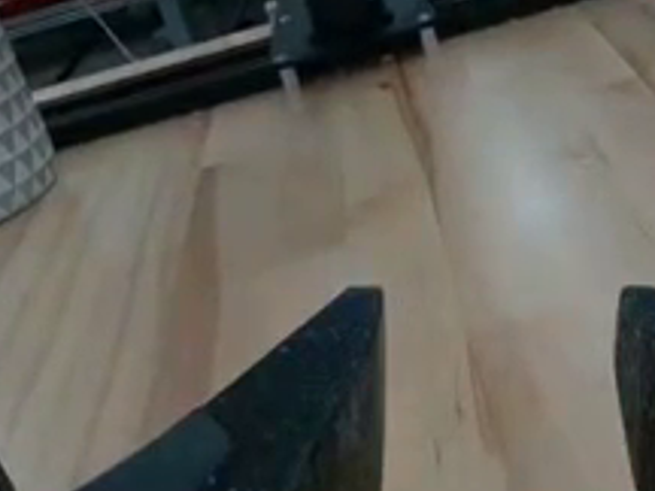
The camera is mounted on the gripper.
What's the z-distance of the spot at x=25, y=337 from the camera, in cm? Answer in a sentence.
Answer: Seen from the camera, the spot at x=25, y=337 lies at a depth of 48.9 cm.
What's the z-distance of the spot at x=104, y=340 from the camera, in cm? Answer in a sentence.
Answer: Seen from the camera, the spot at x=104, y=340 lies at a depth of 46.8 cm.
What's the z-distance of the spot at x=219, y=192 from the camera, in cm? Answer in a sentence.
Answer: Seen from the camera, the spot at x=219, y=192 lies at a depth of 58.0 cm.
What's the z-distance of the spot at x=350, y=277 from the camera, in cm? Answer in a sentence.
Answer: Seen from the camera, the spot at x=350, y=277 lies at a depth of 45.3 cm.
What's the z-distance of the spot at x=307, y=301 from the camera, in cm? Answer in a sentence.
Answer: Seen from the camera, the spot at x=307, y=301 lies at a depth of 44.5 cm.
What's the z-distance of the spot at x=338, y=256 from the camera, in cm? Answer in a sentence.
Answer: Seen from the camera, the spot at x=338, y=256 lies at a depth of 47.3 cm.
